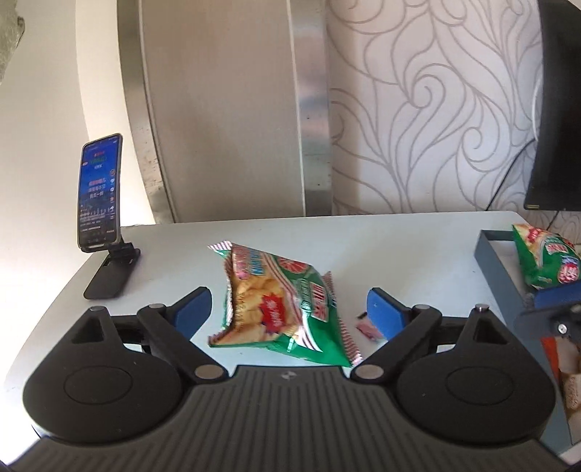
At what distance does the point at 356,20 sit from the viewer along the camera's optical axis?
369 millimetres

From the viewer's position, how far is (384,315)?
4.63 inches

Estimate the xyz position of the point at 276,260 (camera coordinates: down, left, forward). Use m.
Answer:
(0.027, 0.011, 0.220)

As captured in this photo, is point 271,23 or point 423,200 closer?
point 271,23

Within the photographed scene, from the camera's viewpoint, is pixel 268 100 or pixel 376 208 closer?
pixel 268 100

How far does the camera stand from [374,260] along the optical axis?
0.333 meters

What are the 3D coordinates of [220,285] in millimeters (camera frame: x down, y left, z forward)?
(70, 83, 313)

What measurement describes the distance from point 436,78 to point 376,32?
0.144 m

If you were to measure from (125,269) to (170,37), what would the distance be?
1.327 feet

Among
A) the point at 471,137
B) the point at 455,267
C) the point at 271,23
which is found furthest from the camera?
the point at 471,137

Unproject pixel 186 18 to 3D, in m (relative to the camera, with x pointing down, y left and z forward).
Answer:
(-0.367, 0.182, 0.345)

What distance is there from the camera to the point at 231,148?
0.471 meters

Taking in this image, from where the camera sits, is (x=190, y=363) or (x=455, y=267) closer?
(x=190, y=363)

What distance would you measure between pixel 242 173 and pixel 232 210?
81 mm

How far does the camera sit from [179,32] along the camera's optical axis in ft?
1.177

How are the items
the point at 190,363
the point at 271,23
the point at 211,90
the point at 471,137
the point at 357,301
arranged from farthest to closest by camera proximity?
the point at 471,137
the point at 211,90
the point at 271,23
the point at 357,301
the point at 190,363

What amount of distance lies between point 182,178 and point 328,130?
0.978 ft

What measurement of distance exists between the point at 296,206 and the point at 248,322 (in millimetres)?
364

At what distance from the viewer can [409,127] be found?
0.463m

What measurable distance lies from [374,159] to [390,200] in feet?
0.320

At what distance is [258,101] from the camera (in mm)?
424

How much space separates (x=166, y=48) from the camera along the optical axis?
0.374 meters

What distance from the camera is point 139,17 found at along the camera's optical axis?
1.087ft
